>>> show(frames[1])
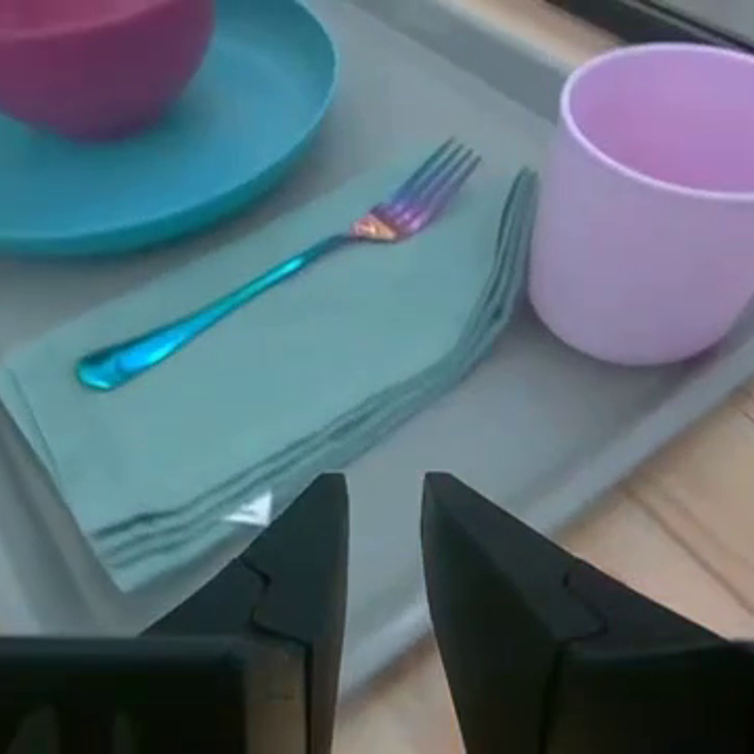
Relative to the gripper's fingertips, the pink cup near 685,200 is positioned 9.6 cm right, 3.6 cm up and 10.7 cm forward.
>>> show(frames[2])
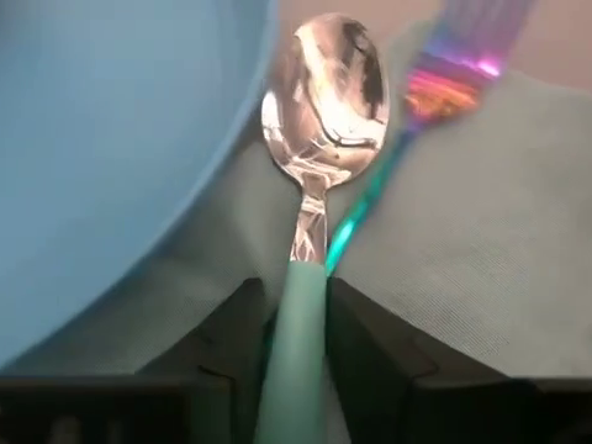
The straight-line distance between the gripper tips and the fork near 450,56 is 9.4 cm.
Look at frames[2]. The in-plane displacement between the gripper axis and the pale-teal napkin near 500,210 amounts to 6.1 cm right and 1.9 cm up.
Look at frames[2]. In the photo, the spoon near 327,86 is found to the right of the gripper.
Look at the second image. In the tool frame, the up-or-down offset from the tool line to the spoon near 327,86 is 5.2 cm up.
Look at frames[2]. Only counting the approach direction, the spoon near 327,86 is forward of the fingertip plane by 2.7 cm.
